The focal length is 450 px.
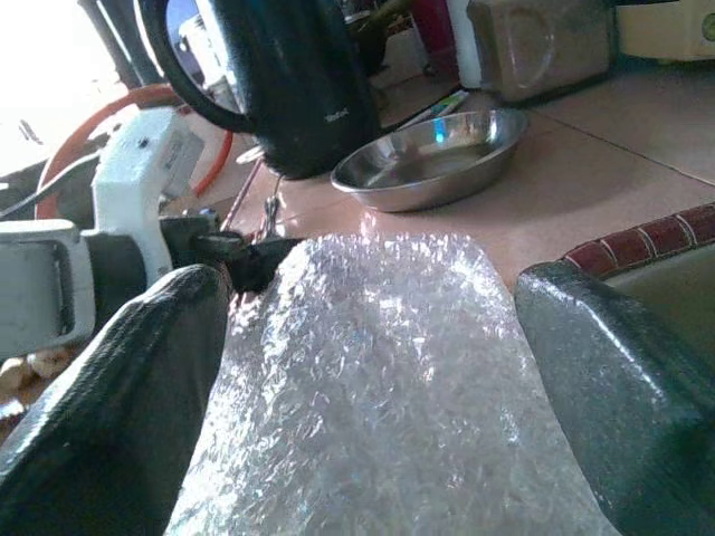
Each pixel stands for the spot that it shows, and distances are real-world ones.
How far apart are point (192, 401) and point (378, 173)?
361 mm

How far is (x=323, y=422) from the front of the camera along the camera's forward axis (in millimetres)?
115

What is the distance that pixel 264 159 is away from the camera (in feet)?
1.777

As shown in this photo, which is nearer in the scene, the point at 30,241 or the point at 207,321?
the point at 207,321

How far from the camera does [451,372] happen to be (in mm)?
119

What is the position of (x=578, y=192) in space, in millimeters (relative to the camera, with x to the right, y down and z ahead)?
(142, -44, 282)

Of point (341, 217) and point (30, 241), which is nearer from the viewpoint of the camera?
point (30, 241)

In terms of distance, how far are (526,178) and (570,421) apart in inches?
10.92

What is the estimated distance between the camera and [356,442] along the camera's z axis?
107 millimetres

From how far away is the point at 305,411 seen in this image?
120 millimetres

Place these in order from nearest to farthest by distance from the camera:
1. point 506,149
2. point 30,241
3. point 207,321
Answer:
point 207,321, point 30,241, point 506,149

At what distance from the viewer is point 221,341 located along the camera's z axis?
95 mm

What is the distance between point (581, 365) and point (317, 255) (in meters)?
0.137

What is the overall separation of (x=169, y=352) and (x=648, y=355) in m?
0.069

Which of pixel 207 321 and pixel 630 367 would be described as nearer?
pixel 630 367

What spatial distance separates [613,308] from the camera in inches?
2.77

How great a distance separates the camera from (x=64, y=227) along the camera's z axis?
196 millimetres

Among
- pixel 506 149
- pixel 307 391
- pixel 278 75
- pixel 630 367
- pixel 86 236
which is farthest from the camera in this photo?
pixel 278 75

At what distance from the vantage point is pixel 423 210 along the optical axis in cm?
34.0

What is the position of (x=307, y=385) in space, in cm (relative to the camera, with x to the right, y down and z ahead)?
(-1.3, 3.6, 12.7)

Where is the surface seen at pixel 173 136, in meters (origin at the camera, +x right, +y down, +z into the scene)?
(-0.097, -0.067, 0.239)

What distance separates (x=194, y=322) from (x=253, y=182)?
0.545 metres

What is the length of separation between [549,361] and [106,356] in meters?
0.075
